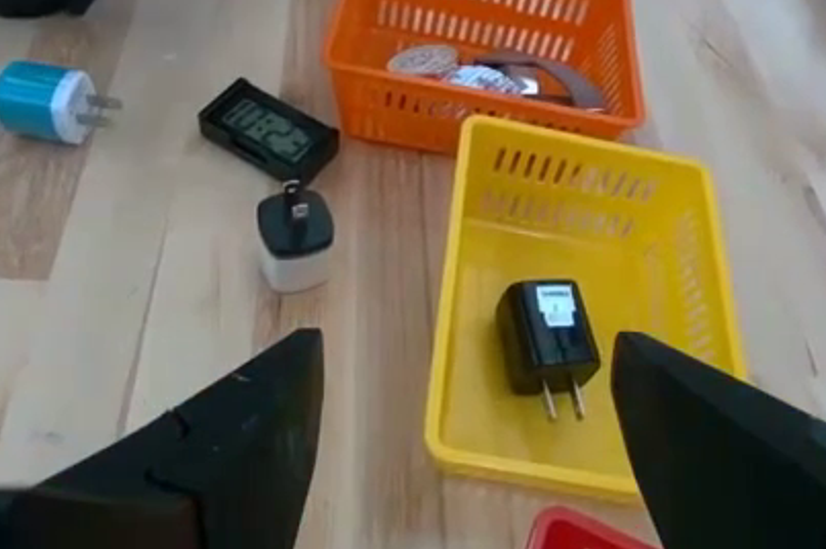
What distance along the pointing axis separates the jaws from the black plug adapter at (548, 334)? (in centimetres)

13.8

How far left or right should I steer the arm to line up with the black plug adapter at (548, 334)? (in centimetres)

4.4 to the right

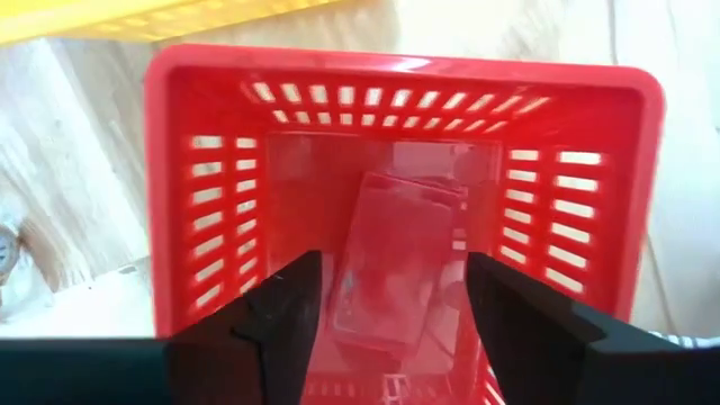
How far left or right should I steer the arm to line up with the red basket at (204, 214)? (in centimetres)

5.2 to the left

